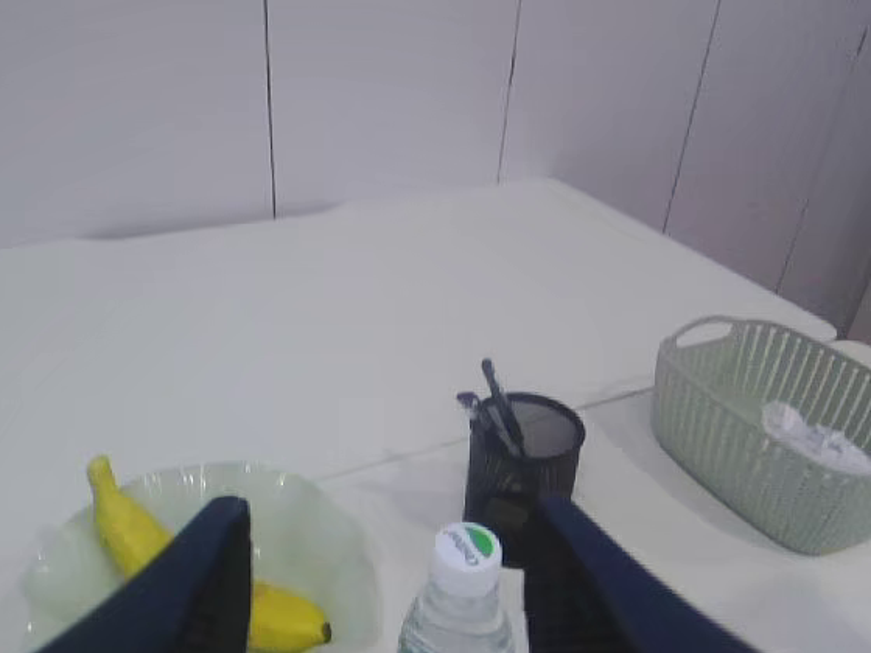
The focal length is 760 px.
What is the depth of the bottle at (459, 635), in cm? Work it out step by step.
Actual span ≈ 5.3 cm
Endpoints: (399, 633), (511, 637)
Span in the image = sqrt((511 - 399)^2 + (637 - 633)^2) = 112 px
Distance from the camera = focal length * actual span / span in the image = 760 * 5.3 / 112 = 36.0 cm
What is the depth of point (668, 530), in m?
0.615
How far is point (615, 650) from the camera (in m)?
0.080
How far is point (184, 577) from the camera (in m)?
0.091
